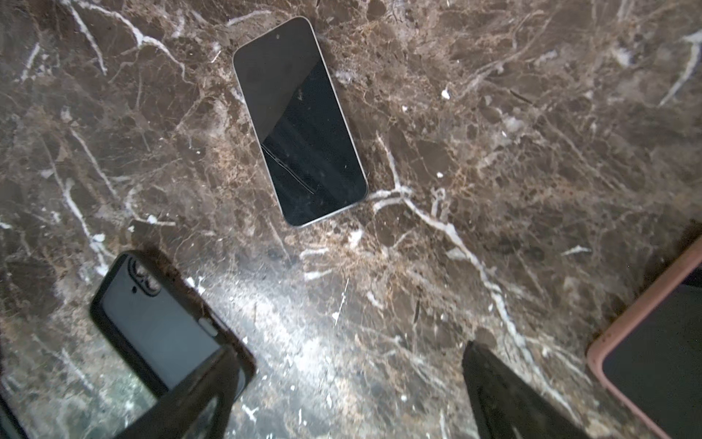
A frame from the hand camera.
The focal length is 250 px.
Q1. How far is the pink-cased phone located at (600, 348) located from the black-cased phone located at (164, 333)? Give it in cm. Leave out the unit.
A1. 32.3

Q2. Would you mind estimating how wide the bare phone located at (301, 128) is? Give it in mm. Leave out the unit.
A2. 70

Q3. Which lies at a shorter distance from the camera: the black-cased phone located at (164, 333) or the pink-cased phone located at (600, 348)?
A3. pink-cased phone

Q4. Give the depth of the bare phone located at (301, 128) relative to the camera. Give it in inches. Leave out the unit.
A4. 7.5

